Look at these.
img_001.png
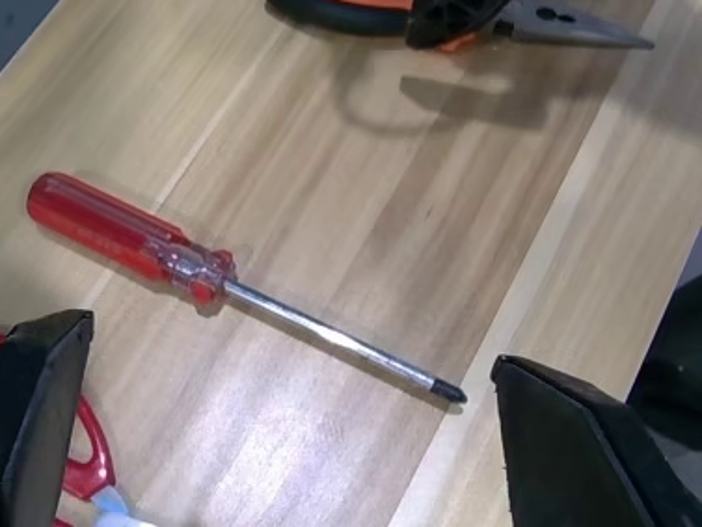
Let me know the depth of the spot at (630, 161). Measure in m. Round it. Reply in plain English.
The spot at (630, 161) sits about 0.30 metres away.

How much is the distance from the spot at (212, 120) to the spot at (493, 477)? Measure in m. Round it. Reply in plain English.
It's about 0.18 metres.

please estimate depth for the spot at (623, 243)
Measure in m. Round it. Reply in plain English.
About 0.28 metres.

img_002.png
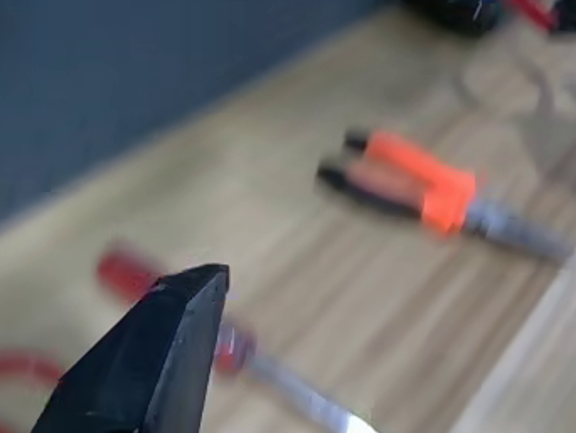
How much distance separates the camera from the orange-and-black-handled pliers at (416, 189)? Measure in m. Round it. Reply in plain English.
It's about 0.40 metres away.

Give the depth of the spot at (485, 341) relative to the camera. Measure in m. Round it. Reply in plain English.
0.32 metres or so.

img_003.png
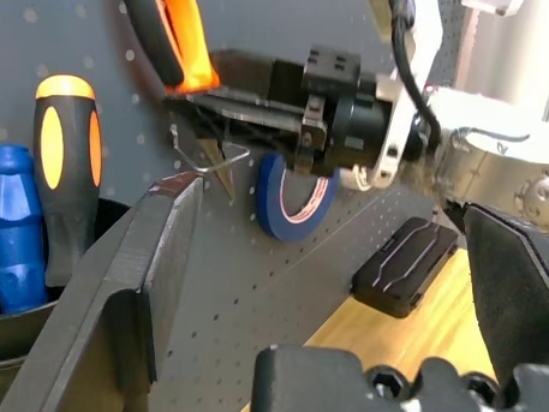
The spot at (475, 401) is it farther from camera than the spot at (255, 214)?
no

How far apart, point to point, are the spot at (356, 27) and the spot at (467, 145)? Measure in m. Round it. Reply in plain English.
Somewhere around 0.22 metres.

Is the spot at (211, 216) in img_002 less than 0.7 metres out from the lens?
yes

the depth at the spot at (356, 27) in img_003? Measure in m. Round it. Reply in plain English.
0.43 metres.

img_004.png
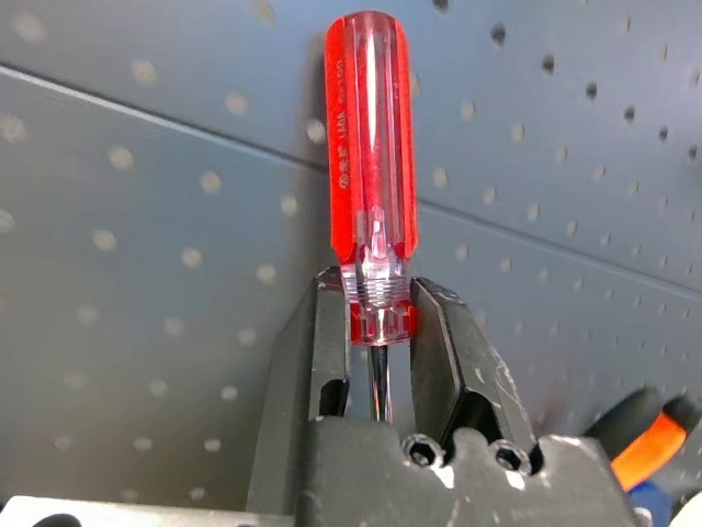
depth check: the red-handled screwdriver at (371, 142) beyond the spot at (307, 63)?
no

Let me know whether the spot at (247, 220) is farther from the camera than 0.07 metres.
yes

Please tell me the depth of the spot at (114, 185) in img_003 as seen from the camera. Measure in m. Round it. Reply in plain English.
About 0.27 metres.

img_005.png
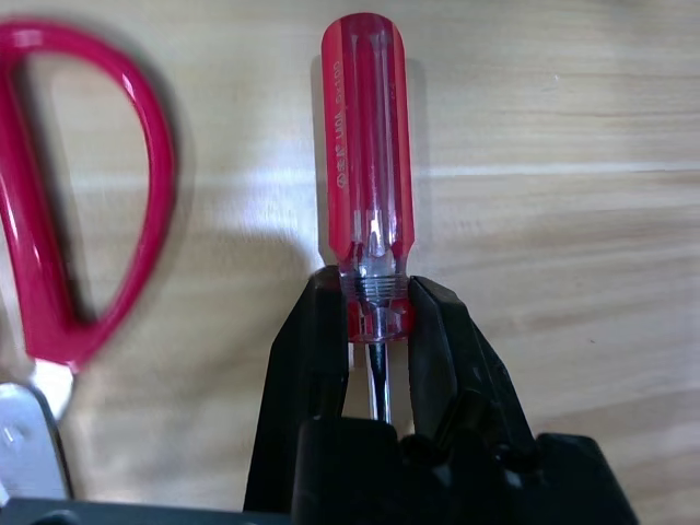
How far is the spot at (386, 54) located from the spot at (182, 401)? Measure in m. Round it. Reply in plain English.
~0.11 metres

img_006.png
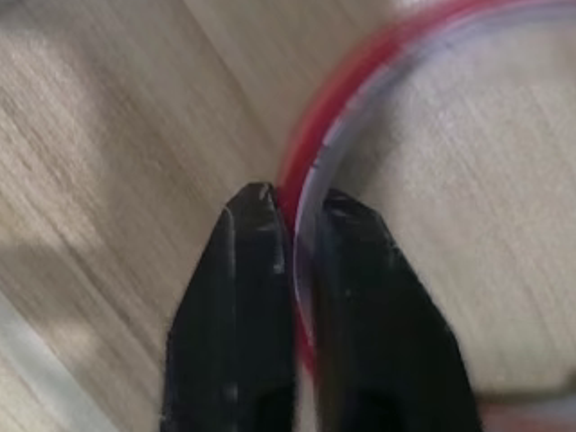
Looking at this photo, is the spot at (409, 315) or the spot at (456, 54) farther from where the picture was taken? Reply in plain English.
The spot at (456, 54).

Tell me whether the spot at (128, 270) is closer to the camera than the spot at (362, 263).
no

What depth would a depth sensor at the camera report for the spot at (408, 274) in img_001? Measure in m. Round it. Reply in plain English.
I'd estimate 0.28 metres.

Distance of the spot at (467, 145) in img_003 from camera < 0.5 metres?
yes

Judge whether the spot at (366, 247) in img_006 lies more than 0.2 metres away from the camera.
no

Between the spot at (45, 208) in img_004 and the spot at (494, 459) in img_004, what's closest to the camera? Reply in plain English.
The spot at (494, 459) in img_004 is closer.

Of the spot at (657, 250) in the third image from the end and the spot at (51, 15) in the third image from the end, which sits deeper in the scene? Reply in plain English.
The spot at (657, 250) in the third image from the end is farther.

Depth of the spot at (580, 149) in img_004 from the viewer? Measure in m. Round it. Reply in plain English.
The spot at (580, 149) in img_004 sits about 0.18 metres away.

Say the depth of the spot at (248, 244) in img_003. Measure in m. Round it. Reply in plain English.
0.38 metres from the camera.

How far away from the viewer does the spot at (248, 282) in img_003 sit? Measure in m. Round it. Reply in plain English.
Roughly 0.39 metres.

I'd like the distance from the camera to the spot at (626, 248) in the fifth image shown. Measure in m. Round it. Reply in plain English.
0.14 metres.

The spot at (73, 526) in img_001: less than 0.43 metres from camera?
yes

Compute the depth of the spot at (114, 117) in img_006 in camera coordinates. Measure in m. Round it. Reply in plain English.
0.12 metres from the camera.

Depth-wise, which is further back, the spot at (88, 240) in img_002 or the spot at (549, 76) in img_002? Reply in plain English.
The spot at (549, 76) in img_002, I'd say.

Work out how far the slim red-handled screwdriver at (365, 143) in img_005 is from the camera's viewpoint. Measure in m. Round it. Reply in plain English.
I'd say 0.11 metres.

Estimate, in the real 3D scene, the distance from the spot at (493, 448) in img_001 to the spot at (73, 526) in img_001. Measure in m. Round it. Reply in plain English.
Straight line: 0.15 metres.

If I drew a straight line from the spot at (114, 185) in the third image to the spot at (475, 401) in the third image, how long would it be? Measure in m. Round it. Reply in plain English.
I'd say 0.25 metres.

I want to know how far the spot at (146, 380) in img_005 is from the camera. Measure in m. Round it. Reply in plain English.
Looks like 0.12 metres.

